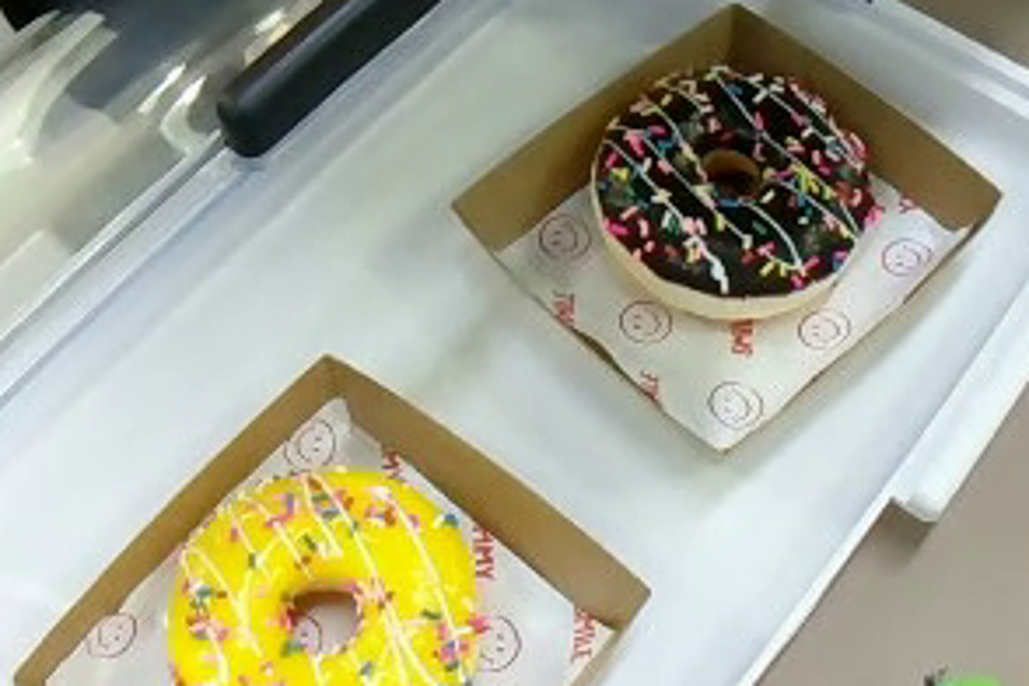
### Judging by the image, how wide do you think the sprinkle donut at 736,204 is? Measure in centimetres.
About 9.2 centimetres

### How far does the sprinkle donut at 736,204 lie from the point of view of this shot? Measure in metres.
About 0.409 metres

